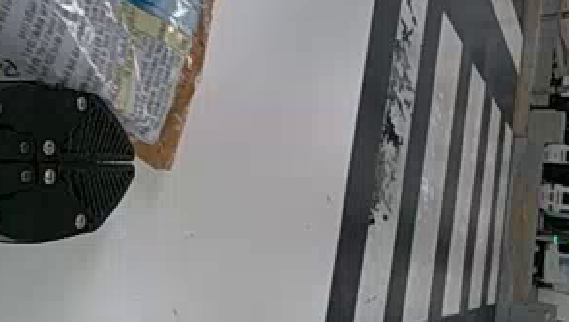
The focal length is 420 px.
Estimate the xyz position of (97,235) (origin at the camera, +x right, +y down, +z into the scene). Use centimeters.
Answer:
(-10.7, 4.3, 23.5)

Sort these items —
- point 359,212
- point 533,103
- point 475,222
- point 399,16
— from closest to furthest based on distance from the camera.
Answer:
point 359,212, point 399,16, point 475,222, point 533,103

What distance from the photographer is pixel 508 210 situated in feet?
18.864

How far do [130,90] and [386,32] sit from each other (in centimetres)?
230.1

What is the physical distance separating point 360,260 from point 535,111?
4.786 m

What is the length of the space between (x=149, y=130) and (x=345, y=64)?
0.957 feet

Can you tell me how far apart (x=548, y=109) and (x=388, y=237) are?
447.4cm

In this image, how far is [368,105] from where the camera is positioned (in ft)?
7.236

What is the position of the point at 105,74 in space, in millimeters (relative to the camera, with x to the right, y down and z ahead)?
(-82, -39, 187)

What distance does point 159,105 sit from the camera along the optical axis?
21.5cm

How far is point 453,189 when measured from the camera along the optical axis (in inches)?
140.97

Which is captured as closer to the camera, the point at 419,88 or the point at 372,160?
the point at 372,160

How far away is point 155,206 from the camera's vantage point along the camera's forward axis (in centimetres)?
26.6

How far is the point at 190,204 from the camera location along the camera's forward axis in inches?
11.45

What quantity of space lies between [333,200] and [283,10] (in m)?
0.201

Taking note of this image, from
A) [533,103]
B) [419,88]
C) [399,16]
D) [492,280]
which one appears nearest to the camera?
[399,16]

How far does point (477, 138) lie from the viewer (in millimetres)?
4140

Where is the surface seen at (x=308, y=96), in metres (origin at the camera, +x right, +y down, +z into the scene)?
(0.022, -0.062, 0.401)

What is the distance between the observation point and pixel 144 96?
0.206 meters

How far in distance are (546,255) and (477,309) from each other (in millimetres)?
4031

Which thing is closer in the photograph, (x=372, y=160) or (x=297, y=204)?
(x=297, y=204)

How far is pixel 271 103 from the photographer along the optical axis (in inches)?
14.09

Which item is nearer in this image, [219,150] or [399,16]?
[219,150]
